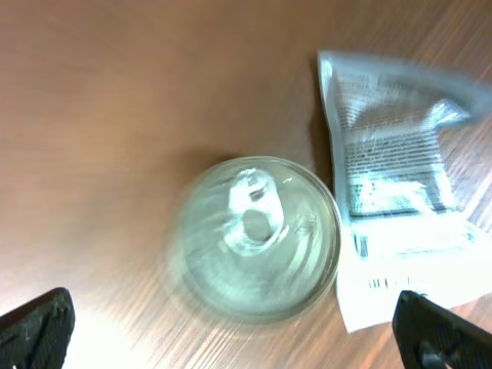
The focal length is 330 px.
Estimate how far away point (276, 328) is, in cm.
17.7
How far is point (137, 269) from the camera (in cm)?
16.9
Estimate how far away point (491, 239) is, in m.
0.184
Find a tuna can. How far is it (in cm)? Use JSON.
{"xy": [258, 235], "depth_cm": 16.7}
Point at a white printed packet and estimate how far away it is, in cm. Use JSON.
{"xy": [413, 245], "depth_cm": 16.7}
